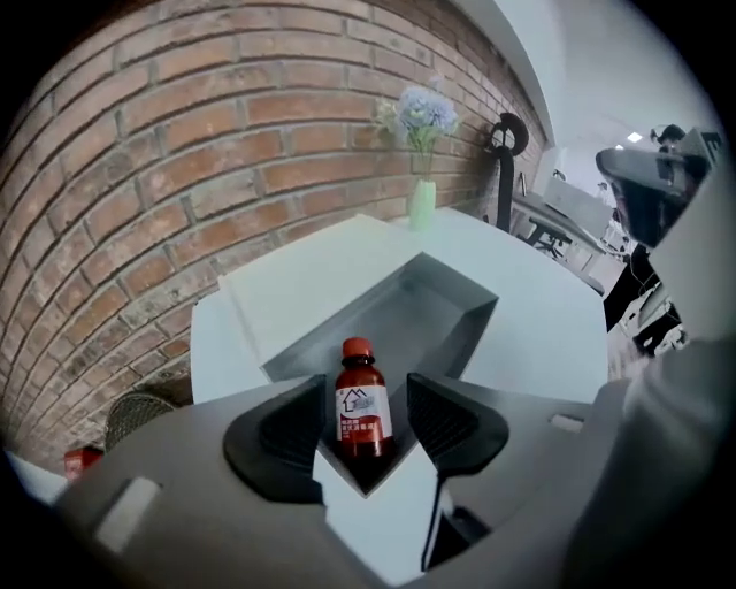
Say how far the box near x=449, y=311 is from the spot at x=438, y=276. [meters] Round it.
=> 0.05 m.
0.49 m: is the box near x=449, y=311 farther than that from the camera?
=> Nope.
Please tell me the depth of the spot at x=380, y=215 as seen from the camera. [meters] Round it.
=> 0.44 m.
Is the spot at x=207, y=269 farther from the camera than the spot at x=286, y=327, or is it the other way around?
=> The spot at x=207, y=269.
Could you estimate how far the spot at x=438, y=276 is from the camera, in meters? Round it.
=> 0.24 m.
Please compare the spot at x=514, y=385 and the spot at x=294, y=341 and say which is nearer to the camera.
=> The spot at x=294, y=341.
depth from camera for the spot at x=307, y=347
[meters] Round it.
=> 0.19 m.
